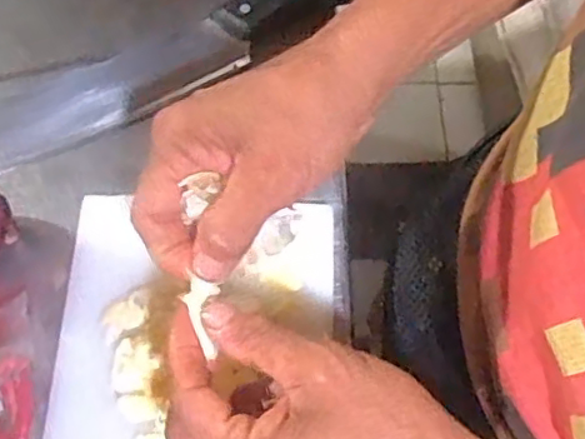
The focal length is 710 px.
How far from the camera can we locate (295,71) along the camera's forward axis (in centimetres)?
29.9

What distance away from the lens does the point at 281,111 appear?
0.971ft

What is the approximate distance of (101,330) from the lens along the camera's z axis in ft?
1.275

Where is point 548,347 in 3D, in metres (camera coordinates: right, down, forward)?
(0.107, 0.054, 0.298)

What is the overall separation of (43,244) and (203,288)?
15.7 cm

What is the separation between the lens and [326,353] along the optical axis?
0.280 meters

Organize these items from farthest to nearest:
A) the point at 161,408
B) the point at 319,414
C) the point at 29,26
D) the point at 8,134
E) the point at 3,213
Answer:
the point at 29,26
the point at 8,134
the point at 3,213
the point at 161,408
the point at 319,414

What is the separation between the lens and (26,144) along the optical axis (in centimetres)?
45.2

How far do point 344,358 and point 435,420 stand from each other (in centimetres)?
4.2

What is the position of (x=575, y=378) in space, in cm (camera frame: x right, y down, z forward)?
(11.3, 6.4, 28.4)

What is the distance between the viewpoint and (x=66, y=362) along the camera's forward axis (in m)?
0.384

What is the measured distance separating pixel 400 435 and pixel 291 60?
15.8cm

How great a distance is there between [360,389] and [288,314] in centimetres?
12.3

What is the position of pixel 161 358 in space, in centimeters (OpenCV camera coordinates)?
(-6.8, 7.2, 36.9)

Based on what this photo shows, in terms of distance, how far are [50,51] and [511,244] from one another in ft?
1.101

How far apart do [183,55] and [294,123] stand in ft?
0.671

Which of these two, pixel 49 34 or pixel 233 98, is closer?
pixel 233 98

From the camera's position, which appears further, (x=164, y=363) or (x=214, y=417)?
(x=164, y=363)

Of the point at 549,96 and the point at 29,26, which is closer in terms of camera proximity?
the point at 549,96

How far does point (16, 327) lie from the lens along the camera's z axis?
0.382 m

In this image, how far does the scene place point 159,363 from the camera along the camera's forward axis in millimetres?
368

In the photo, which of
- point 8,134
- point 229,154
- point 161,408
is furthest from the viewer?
point 8,134

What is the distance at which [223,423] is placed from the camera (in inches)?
11.03
